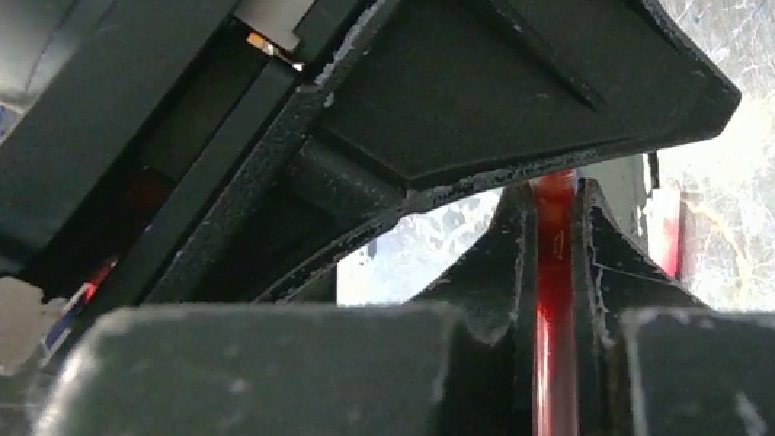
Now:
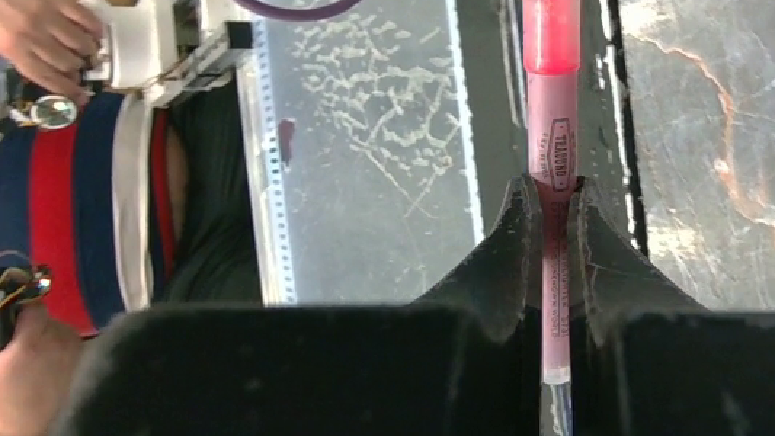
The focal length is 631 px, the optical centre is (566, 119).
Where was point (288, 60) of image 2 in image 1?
hidden
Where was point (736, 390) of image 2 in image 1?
on the gripper
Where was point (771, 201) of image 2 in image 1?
out of view
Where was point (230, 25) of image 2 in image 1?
hidden
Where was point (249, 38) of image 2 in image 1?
hidden
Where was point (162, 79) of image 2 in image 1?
hidden
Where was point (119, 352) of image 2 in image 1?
on the gripper
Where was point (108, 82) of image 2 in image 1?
hidden
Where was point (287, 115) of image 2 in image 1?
hidden
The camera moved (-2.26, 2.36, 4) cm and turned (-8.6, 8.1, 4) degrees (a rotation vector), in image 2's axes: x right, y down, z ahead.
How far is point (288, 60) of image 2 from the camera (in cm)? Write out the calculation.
Match in image 1: hidden, so can't triangulate
Depth ≈ 57.8 cm
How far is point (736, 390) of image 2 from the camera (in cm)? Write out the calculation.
Match in image 1: it moves with the camera, so can't triangulate
Depth ≈ 3.2 cm
